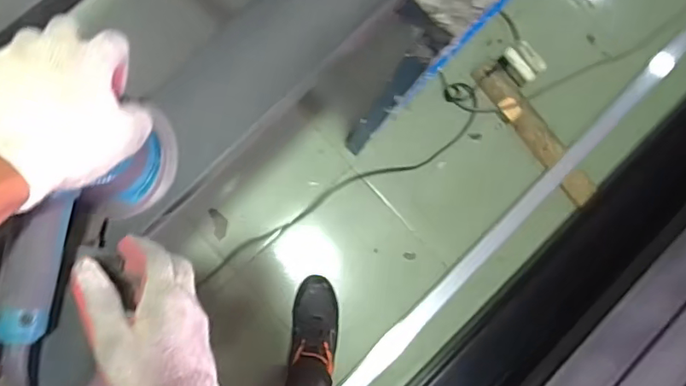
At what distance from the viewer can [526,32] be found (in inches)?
58.38

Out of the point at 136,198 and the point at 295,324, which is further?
the point at 295,324

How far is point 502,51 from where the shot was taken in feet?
4.810

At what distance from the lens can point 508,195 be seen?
141.5 centimetres

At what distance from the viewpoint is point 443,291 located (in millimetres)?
1387

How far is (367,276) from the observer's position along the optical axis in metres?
1.408

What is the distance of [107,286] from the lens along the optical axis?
1.415 feet

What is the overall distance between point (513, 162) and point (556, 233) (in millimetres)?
209

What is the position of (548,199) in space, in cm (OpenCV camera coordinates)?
(54.6, 1.7, 147.4)

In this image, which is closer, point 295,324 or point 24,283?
point 24,283

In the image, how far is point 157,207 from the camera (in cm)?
54.5

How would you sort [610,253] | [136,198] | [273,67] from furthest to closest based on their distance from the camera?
[610,253] → [273,67] → [136,198]

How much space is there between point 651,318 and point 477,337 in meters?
0.363

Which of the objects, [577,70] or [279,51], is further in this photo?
[577,70]

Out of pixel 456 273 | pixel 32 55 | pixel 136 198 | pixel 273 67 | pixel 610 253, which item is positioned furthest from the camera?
pixel 456 273

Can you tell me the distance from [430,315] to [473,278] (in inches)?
6.29

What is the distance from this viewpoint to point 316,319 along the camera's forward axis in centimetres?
128.5

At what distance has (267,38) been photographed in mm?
596

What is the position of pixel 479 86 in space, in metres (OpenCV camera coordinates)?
(0.356, -0.278, 1.451)

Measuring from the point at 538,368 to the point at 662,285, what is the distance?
0.983ft

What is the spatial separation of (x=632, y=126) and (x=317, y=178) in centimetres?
83.2

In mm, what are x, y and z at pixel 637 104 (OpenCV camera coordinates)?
(772, -231, 1451)

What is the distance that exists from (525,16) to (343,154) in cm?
61.4
